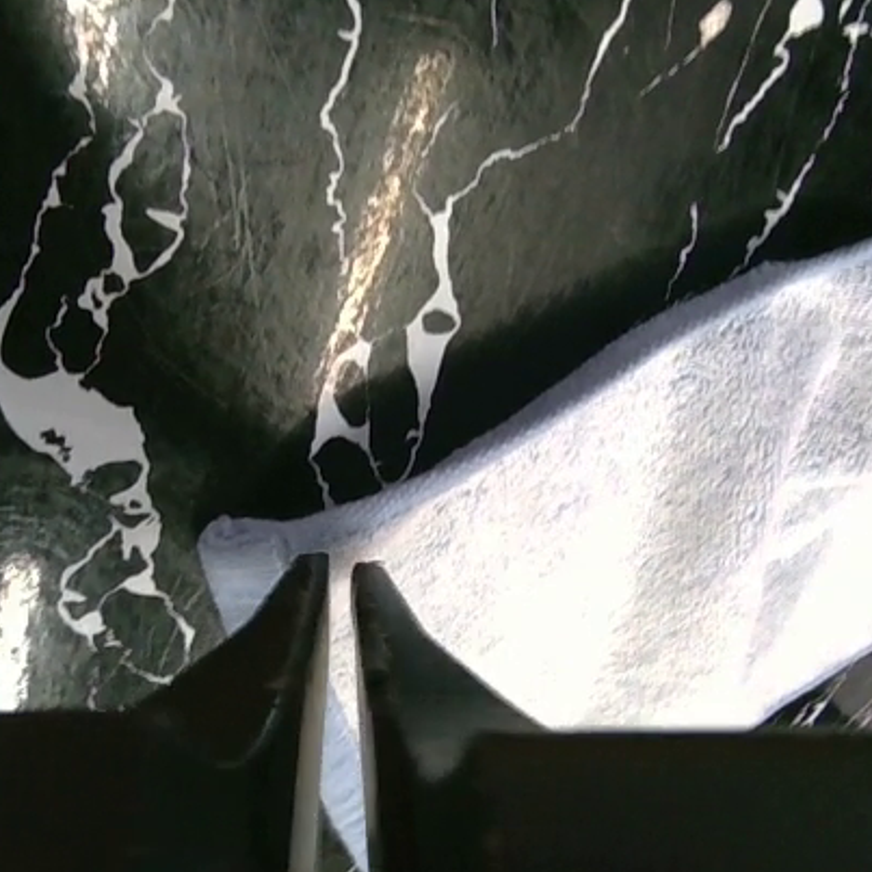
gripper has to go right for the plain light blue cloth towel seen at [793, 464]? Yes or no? Yes.
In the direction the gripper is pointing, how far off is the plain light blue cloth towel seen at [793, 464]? About 5.1 cm along the axis.
